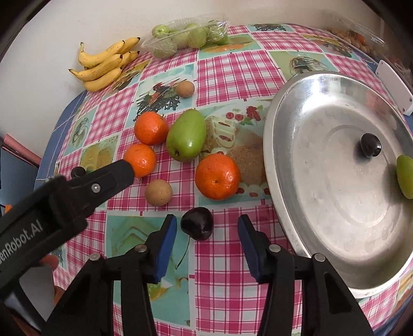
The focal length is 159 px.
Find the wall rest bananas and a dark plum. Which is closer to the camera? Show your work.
Wall rest bananas: pixel (103, 64), depth ≈ 27.3 cm
Dark plum: pixel (197, 223), depth ≈ 12.0 cm
Comparison: 12.0 < 27.3
Answer: dark plum
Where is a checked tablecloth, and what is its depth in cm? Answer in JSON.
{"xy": [232, 64], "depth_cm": 19.9}
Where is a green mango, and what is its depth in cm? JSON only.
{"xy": [186, 134], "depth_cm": 13.6}
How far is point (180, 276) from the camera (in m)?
0.124
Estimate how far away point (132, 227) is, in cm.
15.6
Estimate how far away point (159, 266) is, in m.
0.068
